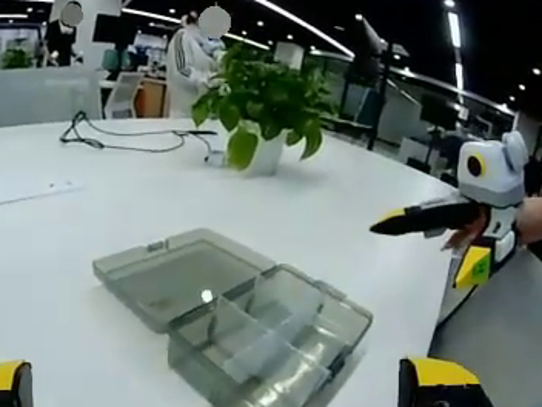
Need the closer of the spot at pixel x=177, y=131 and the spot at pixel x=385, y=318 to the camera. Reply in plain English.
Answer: The spot at pixel x=385, y=318 is closer to the camera.
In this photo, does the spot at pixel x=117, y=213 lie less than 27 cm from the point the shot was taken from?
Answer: No.
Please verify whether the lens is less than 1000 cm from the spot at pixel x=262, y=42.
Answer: Yes.
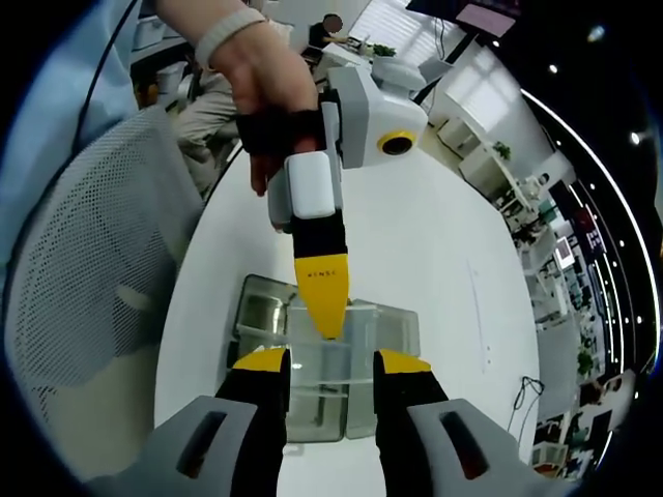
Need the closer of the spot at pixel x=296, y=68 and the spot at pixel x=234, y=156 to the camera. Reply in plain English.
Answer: The spot at pixel x=296, y=68 is closer to the camera.
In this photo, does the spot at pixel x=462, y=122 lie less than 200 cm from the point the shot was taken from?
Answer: No.
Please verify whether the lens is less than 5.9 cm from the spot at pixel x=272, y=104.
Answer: No.
